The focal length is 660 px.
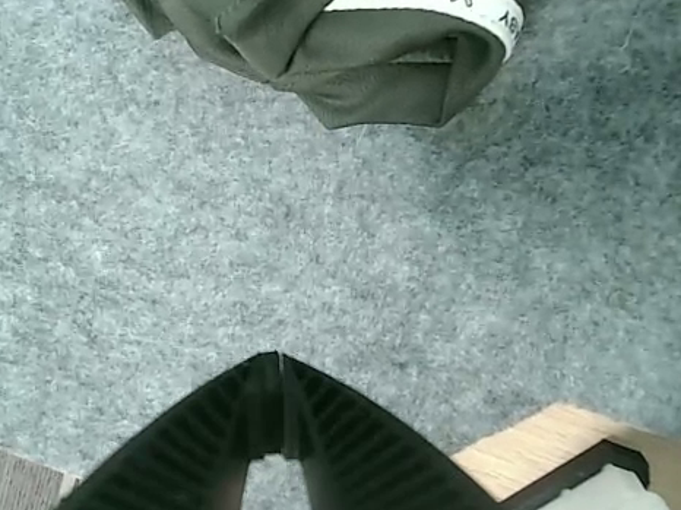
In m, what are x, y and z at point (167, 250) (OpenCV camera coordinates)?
(-0.055, -0.001, 0.208)

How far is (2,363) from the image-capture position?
0.224m

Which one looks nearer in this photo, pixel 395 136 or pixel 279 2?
pixel 279 2

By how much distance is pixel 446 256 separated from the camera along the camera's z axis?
20.1 cm

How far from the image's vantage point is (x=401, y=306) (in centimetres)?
20.7

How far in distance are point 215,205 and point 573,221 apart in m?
0.107

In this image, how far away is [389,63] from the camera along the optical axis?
18.3cm

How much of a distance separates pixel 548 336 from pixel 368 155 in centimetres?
7.8

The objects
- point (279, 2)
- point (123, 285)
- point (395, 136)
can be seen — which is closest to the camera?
point (279, 2)

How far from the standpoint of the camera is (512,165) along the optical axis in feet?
0.630

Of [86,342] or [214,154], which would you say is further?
[86,342]

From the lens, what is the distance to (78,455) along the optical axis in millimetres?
233

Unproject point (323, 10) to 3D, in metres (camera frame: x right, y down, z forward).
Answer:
(-0.004, -0.063, 0.171)

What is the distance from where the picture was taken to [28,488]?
43.05 inches

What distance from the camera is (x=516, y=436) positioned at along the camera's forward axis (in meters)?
0.223

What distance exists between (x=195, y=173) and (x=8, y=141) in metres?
0.059

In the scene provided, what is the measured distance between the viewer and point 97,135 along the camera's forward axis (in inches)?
7.84

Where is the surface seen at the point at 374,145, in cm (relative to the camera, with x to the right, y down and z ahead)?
(1.0, -3.2, 19.3)

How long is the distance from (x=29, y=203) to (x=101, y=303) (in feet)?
0.127

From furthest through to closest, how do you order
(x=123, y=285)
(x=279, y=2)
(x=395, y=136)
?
(x=123, y=285)
(x=395, y=136)
(x=279, y=2)

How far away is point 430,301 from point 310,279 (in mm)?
38

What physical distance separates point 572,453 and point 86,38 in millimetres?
202
